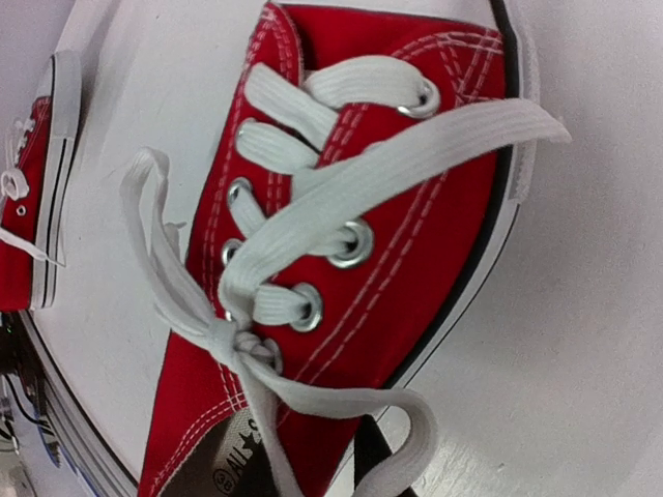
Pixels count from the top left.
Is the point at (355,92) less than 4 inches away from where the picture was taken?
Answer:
yes
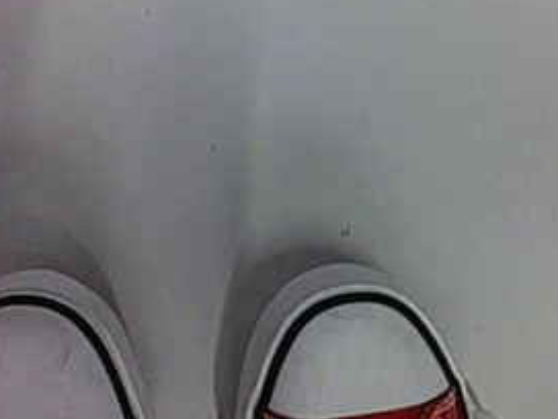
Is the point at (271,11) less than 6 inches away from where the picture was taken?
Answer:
no
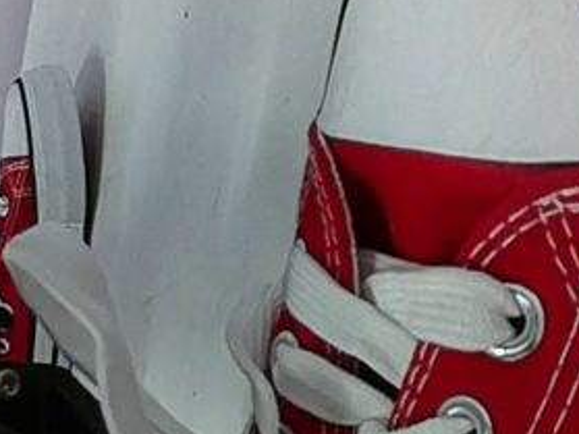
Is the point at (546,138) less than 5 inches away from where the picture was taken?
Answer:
yes
